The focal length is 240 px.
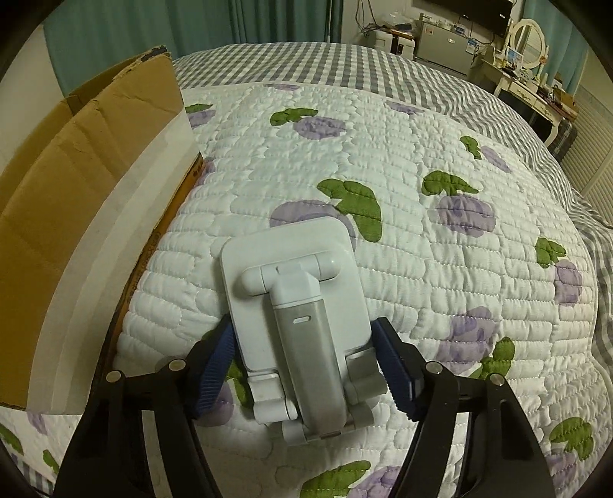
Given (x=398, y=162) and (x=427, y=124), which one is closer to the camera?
(x=398, y=162)

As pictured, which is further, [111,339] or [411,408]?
[111,339]

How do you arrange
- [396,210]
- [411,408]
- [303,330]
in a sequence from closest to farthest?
[411,408] → [303,330] → [396,210]

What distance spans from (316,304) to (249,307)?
3.2 centimetres

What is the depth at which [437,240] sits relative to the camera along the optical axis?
5.41 inches

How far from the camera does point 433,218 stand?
0.145 m

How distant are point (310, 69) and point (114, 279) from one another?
1.123 feet

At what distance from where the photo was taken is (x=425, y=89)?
10.15 inches

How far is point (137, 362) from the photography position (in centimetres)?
10.5

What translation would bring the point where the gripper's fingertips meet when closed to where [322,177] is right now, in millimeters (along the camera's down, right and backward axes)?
(-90, 10, -24)

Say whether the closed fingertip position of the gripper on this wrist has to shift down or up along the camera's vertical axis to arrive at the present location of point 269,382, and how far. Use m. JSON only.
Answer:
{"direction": "down", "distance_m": 0.024}

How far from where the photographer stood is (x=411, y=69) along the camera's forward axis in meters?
0.290

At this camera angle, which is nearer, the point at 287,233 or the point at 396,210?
the point at 287,233

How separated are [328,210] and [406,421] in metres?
0.134

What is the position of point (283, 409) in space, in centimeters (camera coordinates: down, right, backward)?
(7.4, -1.1, -9.7)

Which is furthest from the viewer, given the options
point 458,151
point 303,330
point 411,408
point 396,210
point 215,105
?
point 215,105

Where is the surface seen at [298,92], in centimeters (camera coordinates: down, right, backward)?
(-18.9, -0.8, -22.3)

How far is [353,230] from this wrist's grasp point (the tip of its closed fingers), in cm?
5.8

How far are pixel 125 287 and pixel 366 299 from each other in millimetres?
145

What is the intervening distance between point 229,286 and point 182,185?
0.096 m

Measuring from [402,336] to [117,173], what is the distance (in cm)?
17.9

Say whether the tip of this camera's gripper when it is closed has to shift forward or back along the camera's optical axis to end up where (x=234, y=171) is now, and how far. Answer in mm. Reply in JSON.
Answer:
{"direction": "forward", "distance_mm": 32}

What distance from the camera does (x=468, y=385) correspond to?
63mm

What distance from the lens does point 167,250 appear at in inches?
5.15

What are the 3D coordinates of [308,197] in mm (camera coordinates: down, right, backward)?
(-37, 2, -143)

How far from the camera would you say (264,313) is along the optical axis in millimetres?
106

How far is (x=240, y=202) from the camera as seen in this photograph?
0.472ft
